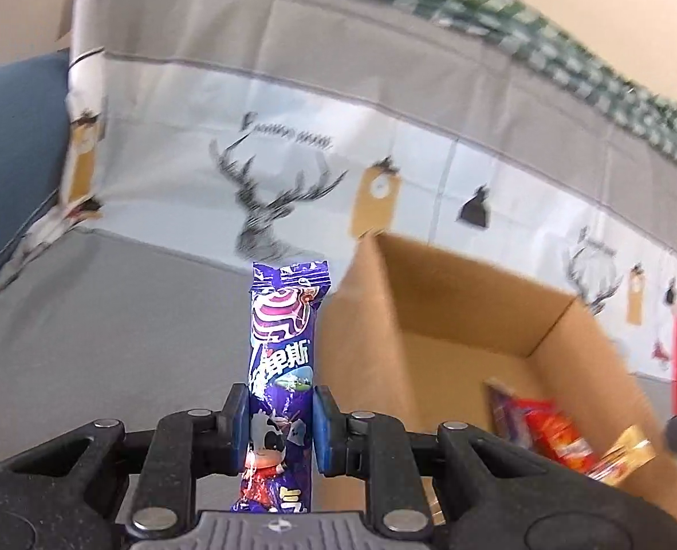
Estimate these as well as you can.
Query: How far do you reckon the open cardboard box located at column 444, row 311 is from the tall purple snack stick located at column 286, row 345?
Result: 31.9 centimetres
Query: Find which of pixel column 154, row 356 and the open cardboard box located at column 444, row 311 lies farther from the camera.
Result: The open cardboard box located at column 444, row 311 is the farther one.
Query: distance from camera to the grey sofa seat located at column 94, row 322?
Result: It's 33.6 centimetres away.
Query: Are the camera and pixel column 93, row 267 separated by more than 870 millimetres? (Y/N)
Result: N
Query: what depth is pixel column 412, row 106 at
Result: It's about 59.4 centimetres away.
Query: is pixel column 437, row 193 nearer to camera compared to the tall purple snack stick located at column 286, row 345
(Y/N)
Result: N
